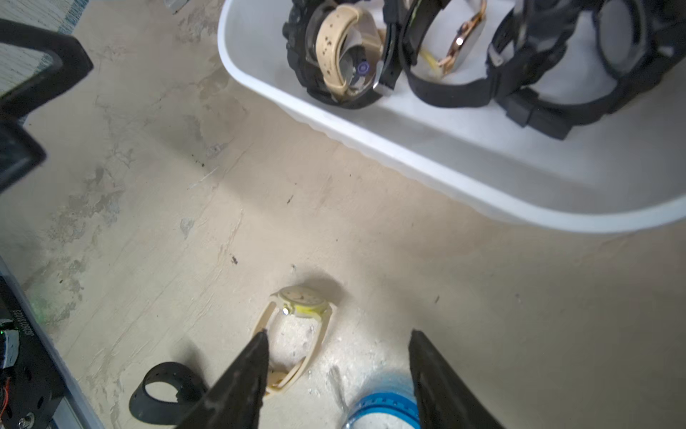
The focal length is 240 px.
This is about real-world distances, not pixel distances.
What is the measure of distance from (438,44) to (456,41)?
0.030 m

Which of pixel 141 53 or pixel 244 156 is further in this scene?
pixel 141 53

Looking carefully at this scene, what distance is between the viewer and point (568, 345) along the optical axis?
5.03 inches

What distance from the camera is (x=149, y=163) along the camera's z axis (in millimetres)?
256

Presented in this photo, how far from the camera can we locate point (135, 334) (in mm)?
221

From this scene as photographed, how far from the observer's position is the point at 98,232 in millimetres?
262

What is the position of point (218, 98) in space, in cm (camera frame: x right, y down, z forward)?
(-12.0, -10.6, 24.1)

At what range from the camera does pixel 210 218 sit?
0.217m

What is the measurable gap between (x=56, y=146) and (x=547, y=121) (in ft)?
1.725

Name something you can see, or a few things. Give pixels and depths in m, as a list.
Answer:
- storage box (445, 174): 0.097 m
- cream watch (301, 301): 0.153 m
- blue watch (378, 407): 0.146 m

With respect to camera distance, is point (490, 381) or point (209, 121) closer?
point (490, 381)

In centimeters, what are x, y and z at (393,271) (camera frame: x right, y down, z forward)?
(3.6, 3.7, 16.1)

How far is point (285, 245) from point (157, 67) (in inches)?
10.42

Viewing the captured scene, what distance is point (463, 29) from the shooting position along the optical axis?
0.476 ft

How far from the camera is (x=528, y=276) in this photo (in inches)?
5.45

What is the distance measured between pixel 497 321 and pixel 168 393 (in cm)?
25.3

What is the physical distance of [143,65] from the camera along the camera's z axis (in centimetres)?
29.0

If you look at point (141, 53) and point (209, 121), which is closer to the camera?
point (209, 121)
